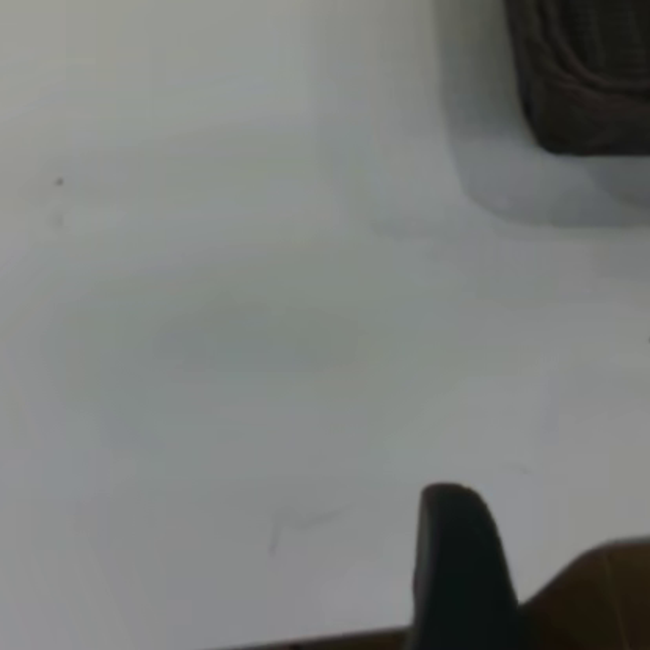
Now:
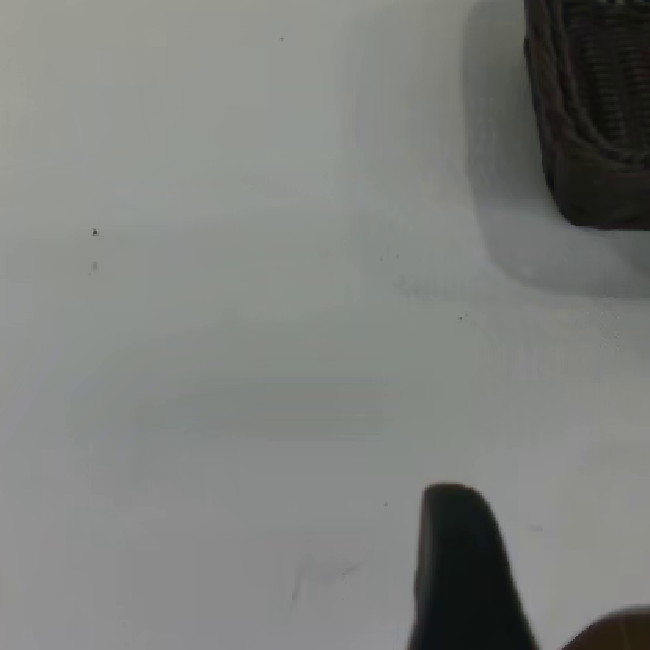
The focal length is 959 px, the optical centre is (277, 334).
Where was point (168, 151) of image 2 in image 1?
[130, 85]
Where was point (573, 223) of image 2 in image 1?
[550, 151]
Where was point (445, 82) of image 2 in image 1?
[416, 4]
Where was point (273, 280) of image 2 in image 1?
[245, 220]
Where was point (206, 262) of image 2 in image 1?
[174, 204]
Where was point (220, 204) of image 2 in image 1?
[187, 141]
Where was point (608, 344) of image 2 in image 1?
[586, 276]
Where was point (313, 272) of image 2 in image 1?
[285, 211]
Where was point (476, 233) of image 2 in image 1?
[452, 164]
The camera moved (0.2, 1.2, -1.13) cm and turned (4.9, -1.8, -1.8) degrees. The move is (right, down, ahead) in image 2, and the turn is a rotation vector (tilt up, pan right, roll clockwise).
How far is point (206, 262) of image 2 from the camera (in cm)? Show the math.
In image 1: (174, 204)
Lens distortion: small
Without the rotation = (174, 204) rotated by (-4.9, 1.8, 1.8) degrees = (208, 284)
Disparity in y = 284 - 262 = 22 px
Pixels from centre = 284 - 334 = -50 px
Depth = (focal length · move down - pixels from centre · move ahead) / disparity = (959 · 1.2 - (-50) · (-1.13)) / 22 = (1150.8 - 56.5) / 22 = 1094.3 / 22 = 49.7 cm
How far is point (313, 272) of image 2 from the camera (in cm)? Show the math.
In image 1: (285, 211)
Lens distortion: small
Without the rotation = (285, 211) rotated by (-4.9, 1.8, 1.8) degrees = (318, 294)
Disparity in y = 294 - 272 = 22 px
Pixels from centre = 294 - 334 = -40 px
Depth = (focal length · move down - pixels from centre · move ahead) / disparity = (959 · 1.2 - (-40) · (-1.13)) / 22 = (1150.8 - 45.2) / 22 = 1105.6 / 22 = 50.3 cm
